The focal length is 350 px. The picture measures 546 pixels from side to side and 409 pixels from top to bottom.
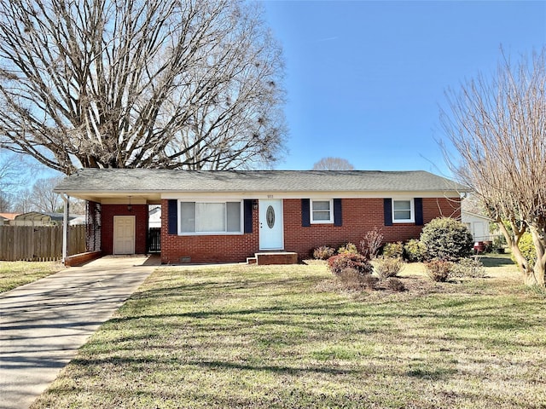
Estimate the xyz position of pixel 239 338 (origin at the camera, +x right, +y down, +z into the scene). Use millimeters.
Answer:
(-459, 1831, 4785)

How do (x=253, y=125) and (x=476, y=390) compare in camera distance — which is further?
(x=253, y=125)

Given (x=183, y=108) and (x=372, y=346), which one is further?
(x=183, y=108)

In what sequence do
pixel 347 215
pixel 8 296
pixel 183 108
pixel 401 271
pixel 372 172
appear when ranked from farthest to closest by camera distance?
pixel 183 108
pixel 372 172
pixel 347 215
pixel 401 271
pixel 8 296

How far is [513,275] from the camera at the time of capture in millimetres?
9828

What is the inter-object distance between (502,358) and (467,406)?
4.80 feet

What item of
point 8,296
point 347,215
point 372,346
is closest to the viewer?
point 372,346

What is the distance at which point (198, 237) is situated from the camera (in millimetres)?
13258

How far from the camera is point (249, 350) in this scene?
433 centimetres

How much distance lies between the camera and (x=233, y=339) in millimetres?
4758

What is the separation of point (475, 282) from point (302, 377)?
703 cm

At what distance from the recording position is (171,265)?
41.6 feet

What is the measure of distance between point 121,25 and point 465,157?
720 inches

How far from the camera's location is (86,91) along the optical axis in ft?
61.6

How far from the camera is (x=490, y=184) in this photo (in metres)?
7.98

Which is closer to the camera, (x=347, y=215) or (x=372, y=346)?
(x=372, y=346)

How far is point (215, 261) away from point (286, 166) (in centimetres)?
1438

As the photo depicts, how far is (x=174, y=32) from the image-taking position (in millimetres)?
19922

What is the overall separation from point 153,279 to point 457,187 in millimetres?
10421

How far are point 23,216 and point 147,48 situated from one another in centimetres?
1690

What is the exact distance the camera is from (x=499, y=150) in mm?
7605

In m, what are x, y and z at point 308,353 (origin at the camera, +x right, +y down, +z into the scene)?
(0.43, 1.80, 4.23)

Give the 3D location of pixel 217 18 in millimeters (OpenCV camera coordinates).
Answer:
(-3178, -10600, 19969)
